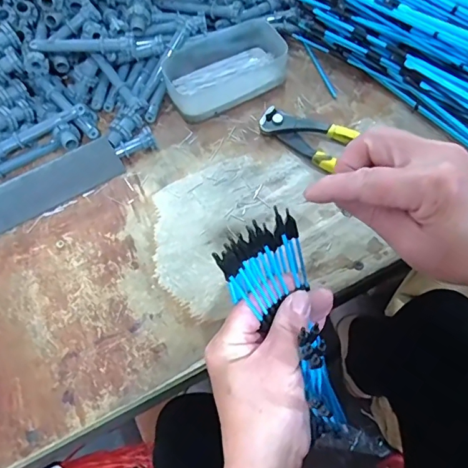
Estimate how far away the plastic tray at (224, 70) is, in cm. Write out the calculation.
Opposite edges: (169, 95), (285, 41)
Actual size ~ 12.6 cm
Apparent size = sqrt((285 - 169)**2 + (95 - 41)**2) = 128 px
Focal length ~ 450 px
Depth = focal length * actual size / apparent size = 450 * 12.6 / 128 = 44.3 cm
